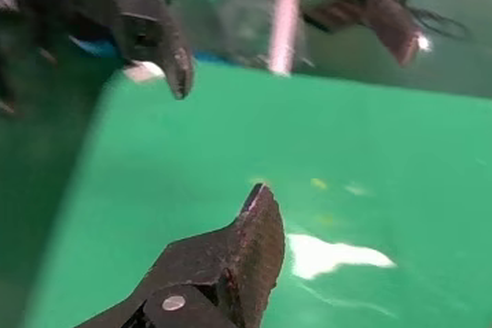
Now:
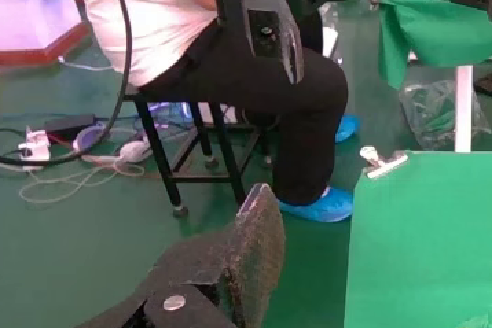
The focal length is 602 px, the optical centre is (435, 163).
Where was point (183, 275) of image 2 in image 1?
on the gripper
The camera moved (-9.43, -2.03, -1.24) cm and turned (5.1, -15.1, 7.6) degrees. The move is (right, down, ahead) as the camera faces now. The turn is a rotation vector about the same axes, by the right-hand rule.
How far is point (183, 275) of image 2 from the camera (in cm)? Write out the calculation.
In image 1: it moves with the camera, so can't triangulate
Depth ≈ 10.6 cm
